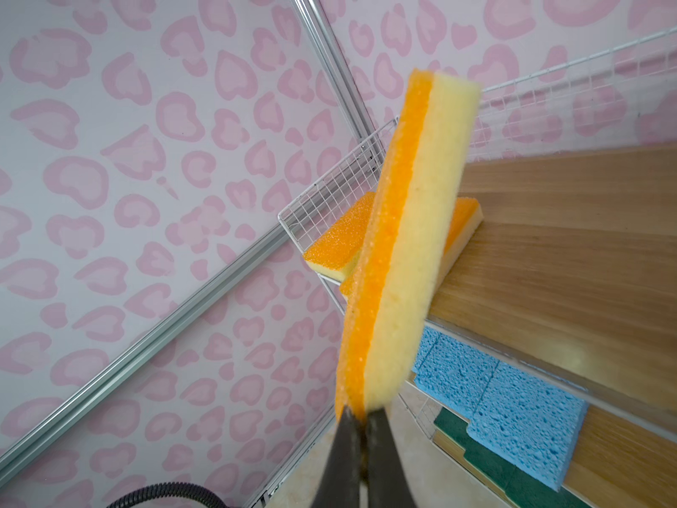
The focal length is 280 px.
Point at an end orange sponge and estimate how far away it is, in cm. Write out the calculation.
Position in the image: (418, 187)
Edge pixels: (360, 419), (446, 75)
Apparent size = √((446 - 360)² + (419 - 75)²) = 355 px
Actual size ≈ 9.8 cm
Distance = focal length × actual size / apparent size = 280 × 9.8 / 355 = 7.7 cm
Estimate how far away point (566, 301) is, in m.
0.154
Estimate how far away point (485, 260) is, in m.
0.202
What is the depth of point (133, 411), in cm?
51.7
